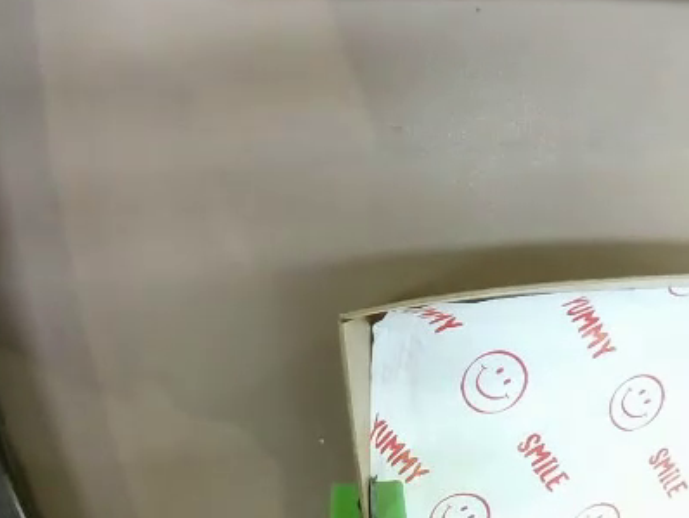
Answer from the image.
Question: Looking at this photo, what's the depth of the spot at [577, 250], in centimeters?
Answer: 15.5 cm

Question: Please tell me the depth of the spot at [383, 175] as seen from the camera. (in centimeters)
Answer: 14.8 cm

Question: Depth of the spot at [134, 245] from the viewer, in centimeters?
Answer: 15.0 cm

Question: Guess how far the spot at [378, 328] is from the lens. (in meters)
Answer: 0.154 m

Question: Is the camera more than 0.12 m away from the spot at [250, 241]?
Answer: yes

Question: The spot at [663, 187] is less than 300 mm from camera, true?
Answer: yes

